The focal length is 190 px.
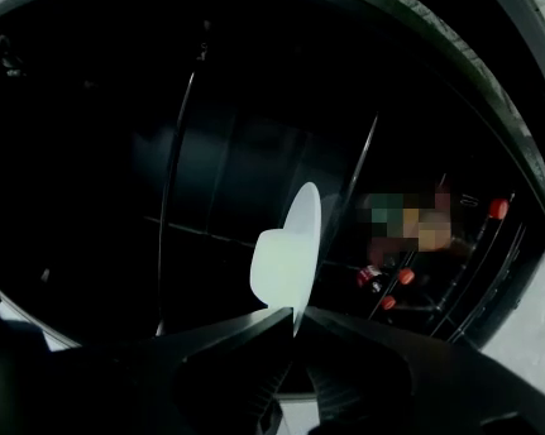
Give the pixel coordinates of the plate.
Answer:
(287,254)

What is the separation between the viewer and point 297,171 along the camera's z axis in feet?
1.249

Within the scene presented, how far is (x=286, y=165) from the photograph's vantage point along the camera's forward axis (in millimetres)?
377

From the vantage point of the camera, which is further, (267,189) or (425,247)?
(267,189)

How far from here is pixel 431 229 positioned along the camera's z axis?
0.237 meters

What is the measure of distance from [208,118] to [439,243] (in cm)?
47.5

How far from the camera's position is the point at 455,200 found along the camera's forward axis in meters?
0.215

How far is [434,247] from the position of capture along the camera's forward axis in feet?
0.819

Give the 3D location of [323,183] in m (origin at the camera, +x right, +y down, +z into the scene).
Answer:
(0.106, -0.071, 0.391)

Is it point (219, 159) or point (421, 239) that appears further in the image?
point (219, 159)

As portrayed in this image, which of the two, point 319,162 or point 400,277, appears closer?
point 400,277

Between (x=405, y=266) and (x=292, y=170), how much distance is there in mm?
286

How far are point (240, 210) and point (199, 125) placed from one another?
7.52 inches

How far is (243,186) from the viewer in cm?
39.4

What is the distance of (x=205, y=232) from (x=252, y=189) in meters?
0.146

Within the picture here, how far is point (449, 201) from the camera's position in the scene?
0.221 metres

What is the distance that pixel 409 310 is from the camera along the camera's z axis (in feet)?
1.067

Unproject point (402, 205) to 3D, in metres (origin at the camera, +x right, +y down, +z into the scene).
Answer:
(0.200, -0.019, 0.255)
